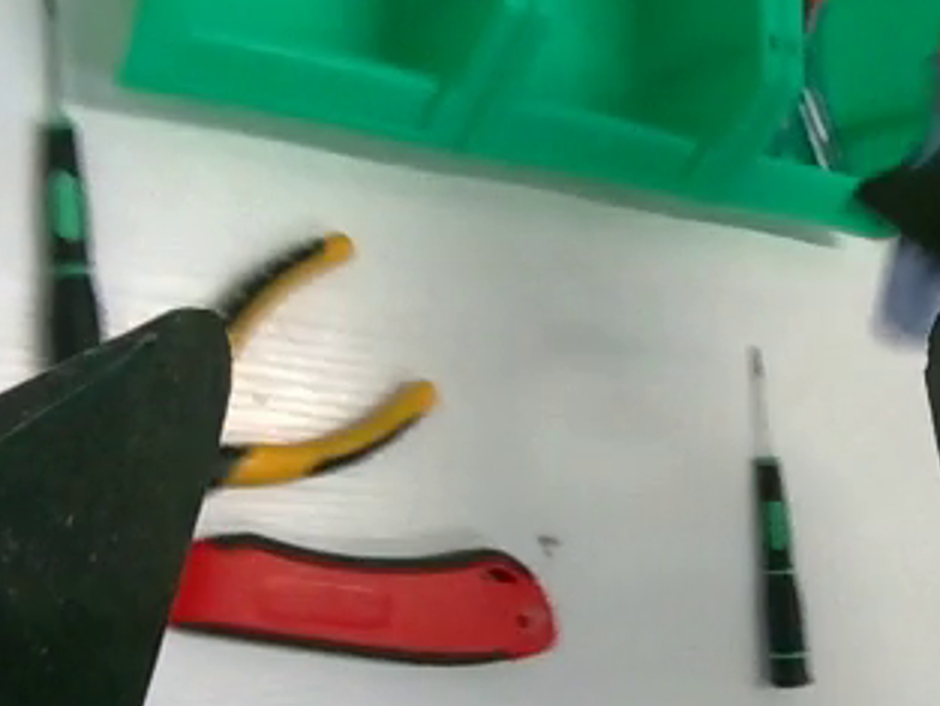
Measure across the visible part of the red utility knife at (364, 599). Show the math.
Actual size: about 3.0 cm
Edges: (361, 653), (367, 560)
Size in the image = sqrt((367 - 361)^2 + (653 - 560)^2) = 93 px
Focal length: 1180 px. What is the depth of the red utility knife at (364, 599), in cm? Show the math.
Depth = focal length * actual size / size in the image = 1180 * 3.0 / 93 = 38.1 cm
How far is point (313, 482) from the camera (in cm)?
40.1
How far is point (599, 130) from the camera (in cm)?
45.0
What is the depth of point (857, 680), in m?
0.539
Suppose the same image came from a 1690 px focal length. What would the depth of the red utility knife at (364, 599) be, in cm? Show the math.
Depth = focal length * actual size / size in the image = 1690 * 3.0 / 93 = 54.5 cm
